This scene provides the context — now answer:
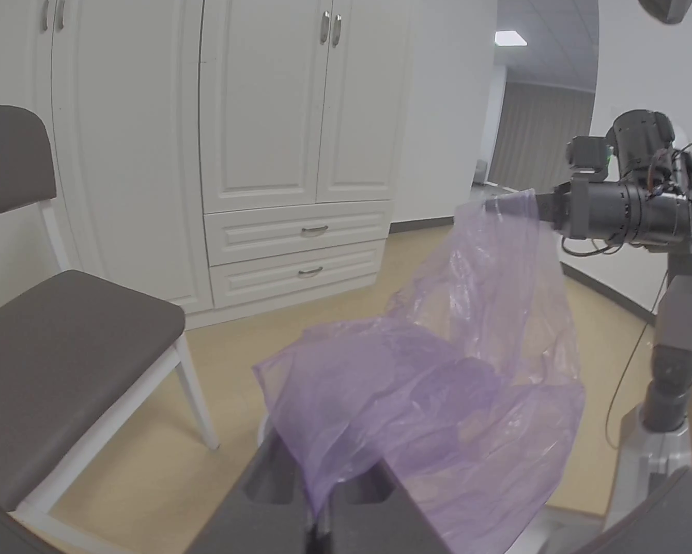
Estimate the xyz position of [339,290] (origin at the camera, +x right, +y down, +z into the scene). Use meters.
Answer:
(-0.029, 0.065, 1.254)

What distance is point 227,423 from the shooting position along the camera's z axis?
0.631m

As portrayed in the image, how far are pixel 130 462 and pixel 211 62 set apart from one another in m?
1.064

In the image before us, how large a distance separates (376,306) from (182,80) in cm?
110.8

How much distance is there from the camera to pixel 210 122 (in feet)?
2.015

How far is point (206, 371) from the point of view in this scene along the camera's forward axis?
2.520ft

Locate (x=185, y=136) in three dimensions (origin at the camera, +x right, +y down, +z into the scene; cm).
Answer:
(-43.3, -38.5, 59.3)

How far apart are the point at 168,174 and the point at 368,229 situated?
0.807 m

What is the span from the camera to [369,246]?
47.99 inches

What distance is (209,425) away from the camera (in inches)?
20.22

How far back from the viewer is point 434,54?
4.972 feet

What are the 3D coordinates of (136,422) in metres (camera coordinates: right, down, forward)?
(-0.562, 0.414, 0.549)

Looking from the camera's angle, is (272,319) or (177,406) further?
(272,319)

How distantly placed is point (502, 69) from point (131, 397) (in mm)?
7490

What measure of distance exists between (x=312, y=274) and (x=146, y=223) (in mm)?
658

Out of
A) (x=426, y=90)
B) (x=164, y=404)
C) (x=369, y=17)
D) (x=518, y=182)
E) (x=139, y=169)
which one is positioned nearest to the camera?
(x=139, y=169)

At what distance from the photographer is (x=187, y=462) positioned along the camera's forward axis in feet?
1.672

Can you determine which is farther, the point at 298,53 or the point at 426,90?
the point at 426,90

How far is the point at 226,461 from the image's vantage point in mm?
542

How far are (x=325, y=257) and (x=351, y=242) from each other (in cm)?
13.2

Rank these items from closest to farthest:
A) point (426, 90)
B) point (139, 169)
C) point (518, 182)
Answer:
1. point (139, 169)
2. point (426, 90)
3. point (518, 182)

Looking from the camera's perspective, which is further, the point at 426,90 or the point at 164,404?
the point at 426,90

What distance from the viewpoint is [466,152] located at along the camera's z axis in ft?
7.178
